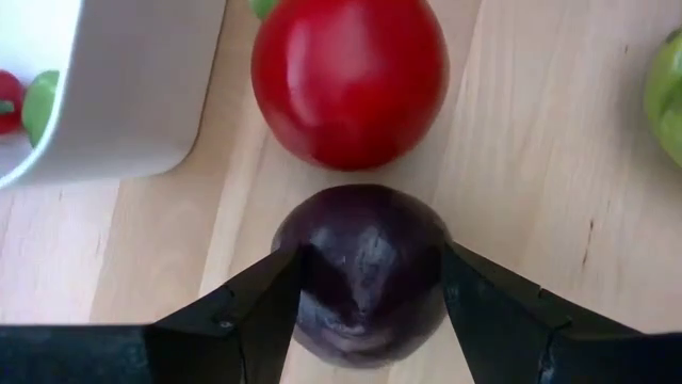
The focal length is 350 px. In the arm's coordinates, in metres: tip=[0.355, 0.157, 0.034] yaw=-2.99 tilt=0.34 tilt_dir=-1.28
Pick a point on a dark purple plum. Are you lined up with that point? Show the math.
Dark purple plum: pixel (368, 272)
Where the gripper would land: (375, 255)
Offset right in the picture ≈ -0.003 m
Offset up in the picture ≈ -0.004 m
Picture right, in the arm's axes = (cos(yaw), sin(yaw)) = (cos(-2.99), sin(-2.99)) = (-0.989, -0.151)
Picture up, in the arm's axes = (-sin(yaw), cos(yaw)) = (0.151, -0.989)
Move = offset right · picture right + offset up · picture up = -0.003 · (-0.989, -0.151) + (-0.004) · (0.151, -0.989) = (0.002, 0.004) m
Goal = tip + move = (0.355, 0.157) + (0.002, 0.004) = (0.357, 0.161) m
Distance to move = √(0.002² + 0.004²) = 0.004 m
Lined up (within 0.02 m)? 0.004 < 0.02, so yes
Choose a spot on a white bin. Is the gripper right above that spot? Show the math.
White bin: pixel (117, 85)
Where the gripper would land: (375, 255)
Offset right in the picture ≈ -0.070 m
Offset up in the picture ≈ 0.050 m
Picture right, in the arm's axes = (cos(yaw), sin(yaw)) = (cos(-2.99), sin(-2.99)) = (-0.989, -0.151)
Picture up, in the arm's axes = (-sin(yaw), cos(yaw)) = (0.151, -0.989)
Move = offset right · picture right + offset up · picture up = -0.070 · (-0.989, -0.151) + 0.050 · (0.151, -0.989) = (0.077, -0.039) m
Goal = tip + move = (0.355, 0.157) + (0.077, -0.039) = (0.432, 0.118) m
Distance to move = √(0.077² + (-0.039)²) = 0.086 m
Lined up (within 0.02 m)? 0.086 ≥ 0.02, so no
